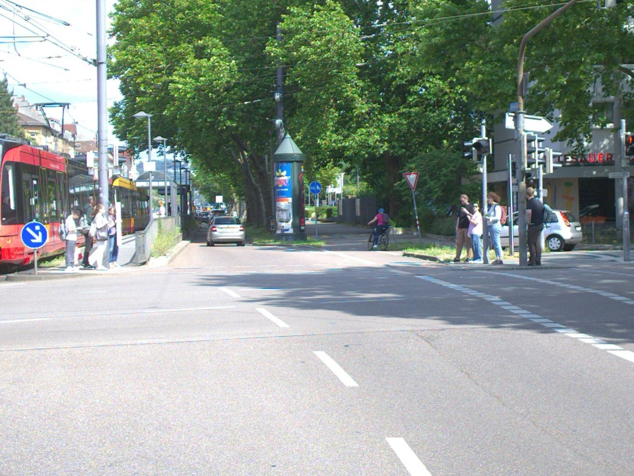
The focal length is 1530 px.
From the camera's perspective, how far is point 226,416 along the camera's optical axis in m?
11.8

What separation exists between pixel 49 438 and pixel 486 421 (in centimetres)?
329

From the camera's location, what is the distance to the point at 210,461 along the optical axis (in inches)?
381

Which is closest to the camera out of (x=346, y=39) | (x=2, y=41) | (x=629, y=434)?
(x=629, y=434)

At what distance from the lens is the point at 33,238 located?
3358 centimetres

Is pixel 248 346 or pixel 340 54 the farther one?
pixel 340 54

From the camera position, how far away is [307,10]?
76.1 metres

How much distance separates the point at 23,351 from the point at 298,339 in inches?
129

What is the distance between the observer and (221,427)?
11.3 metres

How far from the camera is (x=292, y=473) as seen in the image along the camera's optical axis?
9.43 meters

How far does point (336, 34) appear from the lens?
76.0 m

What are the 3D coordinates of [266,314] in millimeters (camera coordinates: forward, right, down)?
(21336, -709, 1065)

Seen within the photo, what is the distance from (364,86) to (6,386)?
213 feet

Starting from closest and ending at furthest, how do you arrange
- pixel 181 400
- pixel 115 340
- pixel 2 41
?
pixel 181 400, pixel 115 340, pixel 2 41

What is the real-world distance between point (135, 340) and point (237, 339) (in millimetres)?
1198

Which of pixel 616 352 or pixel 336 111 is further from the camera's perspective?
pixel 336 111

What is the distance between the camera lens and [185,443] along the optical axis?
10515 millimetres

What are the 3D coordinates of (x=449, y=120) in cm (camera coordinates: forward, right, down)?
(7659, 664, -581)

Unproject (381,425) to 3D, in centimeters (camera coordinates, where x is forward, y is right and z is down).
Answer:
(1138, 48, 138)

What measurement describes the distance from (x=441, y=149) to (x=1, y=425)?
67.7 meters

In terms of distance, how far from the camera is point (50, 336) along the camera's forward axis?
1860 cm

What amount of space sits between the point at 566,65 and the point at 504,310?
3664cm
